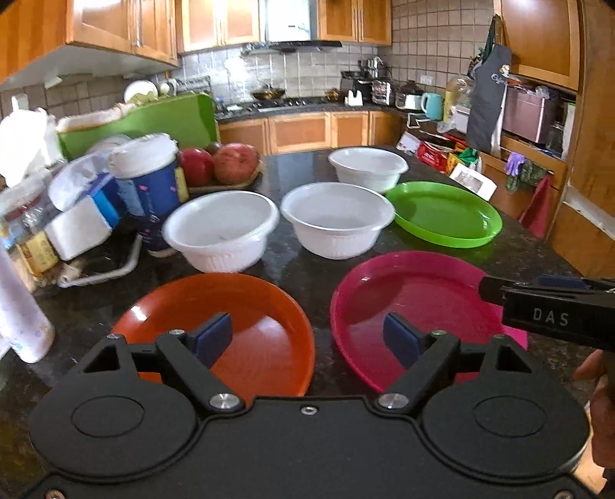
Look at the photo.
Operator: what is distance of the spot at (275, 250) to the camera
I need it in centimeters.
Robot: 35.7 cm
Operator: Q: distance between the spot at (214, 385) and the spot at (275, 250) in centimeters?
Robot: 29.4 cm
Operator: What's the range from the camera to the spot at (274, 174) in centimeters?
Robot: 56.9 cm
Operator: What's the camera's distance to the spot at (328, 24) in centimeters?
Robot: 218.9 cm
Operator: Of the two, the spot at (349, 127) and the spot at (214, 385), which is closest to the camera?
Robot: the spot at (214, 385)
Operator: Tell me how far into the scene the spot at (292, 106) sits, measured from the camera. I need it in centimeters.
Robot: 247.7 cm
